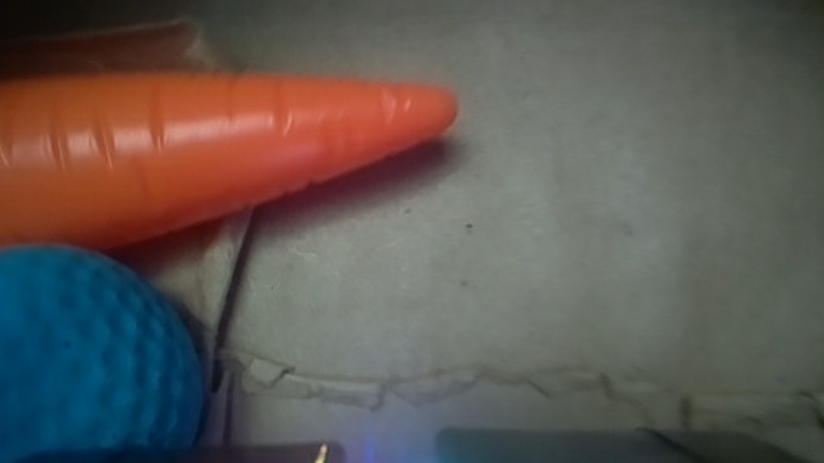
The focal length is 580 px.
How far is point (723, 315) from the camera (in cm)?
8.7
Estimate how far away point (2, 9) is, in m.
0.097
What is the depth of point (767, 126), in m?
0.087
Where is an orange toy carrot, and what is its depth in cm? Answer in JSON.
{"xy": [133, 166], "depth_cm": 7.4}
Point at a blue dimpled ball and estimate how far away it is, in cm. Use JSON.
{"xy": [20, 369], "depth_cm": 6.2}
